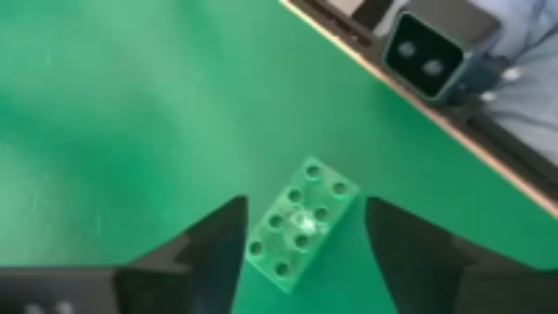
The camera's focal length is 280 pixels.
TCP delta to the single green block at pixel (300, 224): left by 1 mm, down by 21 mm and forward by 22 mm
